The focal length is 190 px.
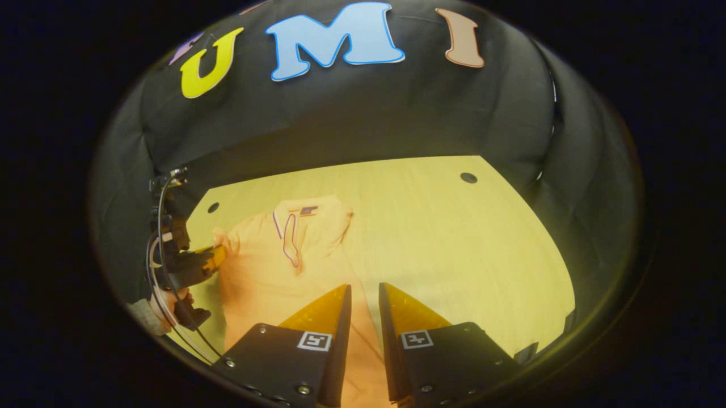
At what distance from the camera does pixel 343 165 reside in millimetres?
592

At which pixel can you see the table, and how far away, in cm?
(454, 238), 32.9 cm

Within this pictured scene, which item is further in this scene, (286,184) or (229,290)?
(286,184)

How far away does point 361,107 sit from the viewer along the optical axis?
1.432ft

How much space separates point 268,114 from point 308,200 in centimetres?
32.3

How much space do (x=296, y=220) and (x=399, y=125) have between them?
0.420 m

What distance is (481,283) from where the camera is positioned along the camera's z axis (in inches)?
9.60

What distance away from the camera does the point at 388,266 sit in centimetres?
30.0

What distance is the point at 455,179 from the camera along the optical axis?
0.477 m

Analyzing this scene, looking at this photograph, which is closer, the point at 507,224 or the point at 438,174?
the point at 507,224

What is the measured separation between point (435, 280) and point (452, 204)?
0.224 meters

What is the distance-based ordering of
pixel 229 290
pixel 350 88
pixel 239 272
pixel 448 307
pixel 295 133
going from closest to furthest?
pixel 448 307 < pixel 229 290 < pixel 239 272 < pixel 350 88 < pixel 295 133

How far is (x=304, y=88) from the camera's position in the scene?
14.58 inches

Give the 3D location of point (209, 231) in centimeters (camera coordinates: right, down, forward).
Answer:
(-46.6, 7.8, 39.4)

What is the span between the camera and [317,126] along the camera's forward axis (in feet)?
1.546

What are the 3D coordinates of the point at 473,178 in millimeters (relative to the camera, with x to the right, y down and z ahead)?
(334, -105, 475)

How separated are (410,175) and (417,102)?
0.255 m

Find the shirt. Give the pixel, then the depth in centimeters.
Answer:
(266, 266), 30.9 centimeters

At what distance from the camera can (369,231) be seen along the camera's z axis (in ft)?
1.217
